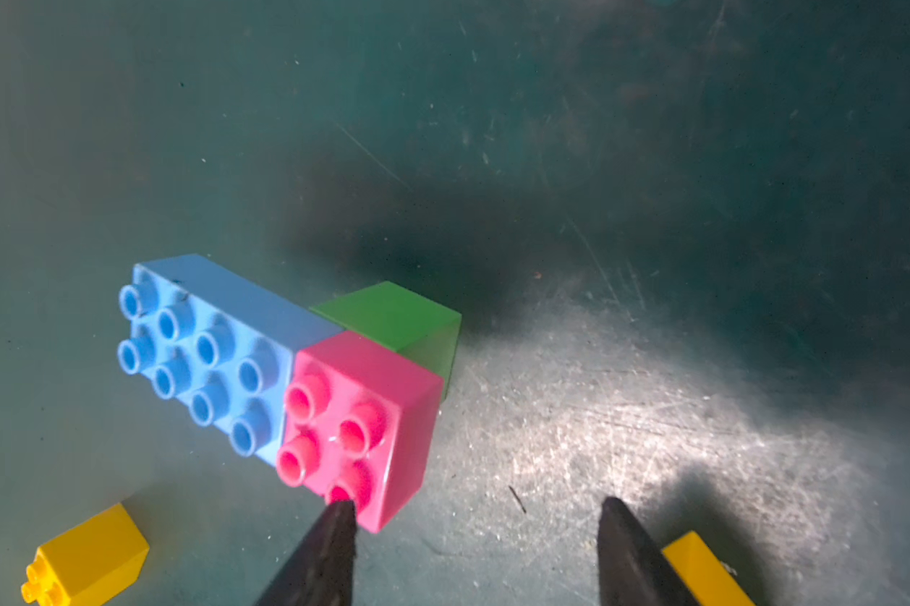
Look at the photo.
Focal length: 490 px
Measured from the camera, the long blue brick at (216, 341) is twelve centimetres away.
To grasp the pink cube, the gripper must open about four centimetres.
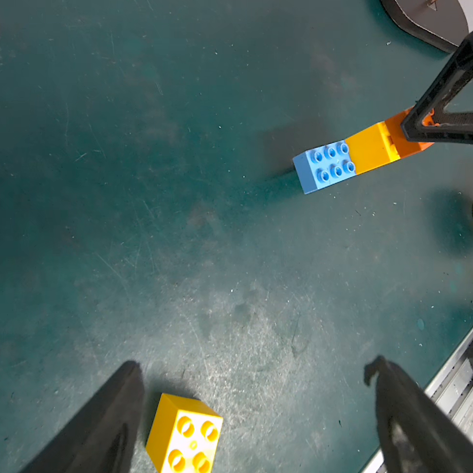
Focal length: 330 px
Measured from the camera, the yellow brick at (371, 146) is twenty-seven centimetres away.
To grasp the yellow brick at (371, 146), the gripper must open about four centimetres.
